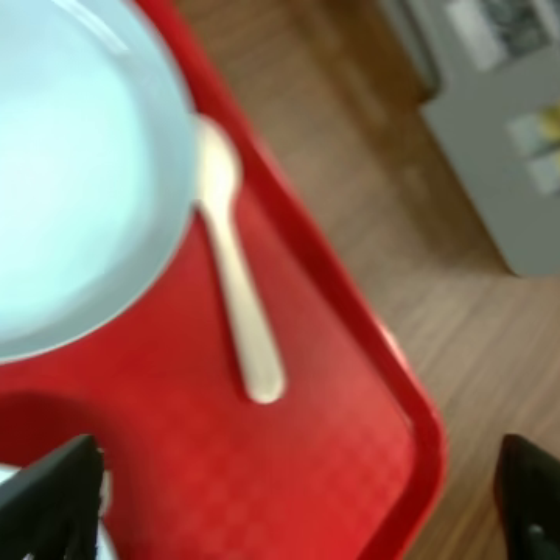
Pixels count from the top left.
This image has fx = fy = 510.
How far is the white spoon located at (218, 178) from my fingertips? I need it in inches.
7.6 in
